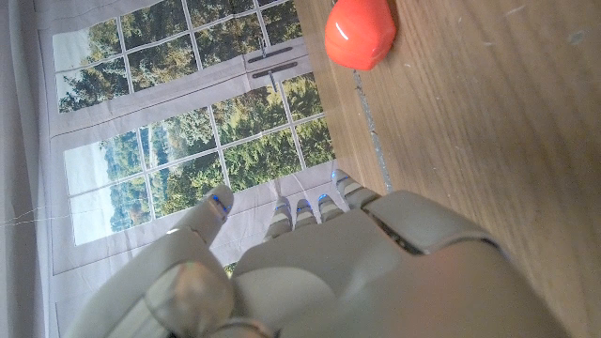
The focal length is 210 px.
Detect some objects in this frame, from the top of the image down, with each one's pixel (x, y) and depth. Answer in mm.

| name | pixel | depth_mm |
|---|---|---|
| shiny orange object | [360, 34] | 170 |
| window print curtain | [145, 174] | 537 |

